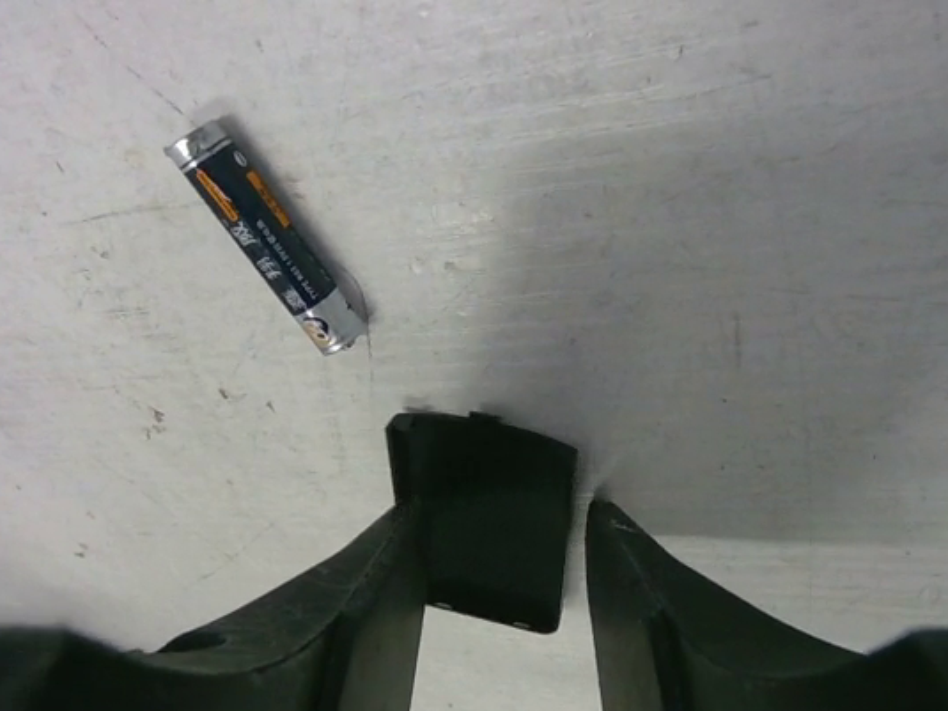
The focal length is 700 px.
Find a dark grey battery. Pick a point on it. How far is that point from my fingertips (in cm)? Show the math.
Where the fingertips would meet: pixel (505, 511), depth ~ 14.9 cm
Dark grey battery: pixel (217, 169), depth ~ 11.2 cm
Ahead = object depth - fingertip depth = 11.2 - 14.9 = -3.7 cm
Right of the fingertips ~ -4.6 cm
Down from the fingertips ~ -6.0 cm
Straight-line distance = sqrt(ahead**2 + right**2 + down**2) = sqrt((-3.7)**2 + (-4.6)**2 + (-6.0)**2) = 8.4 cm
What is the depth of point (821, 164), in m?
0.096
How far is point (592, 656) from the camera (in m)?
0.183
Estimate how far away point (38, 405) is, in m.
0.176
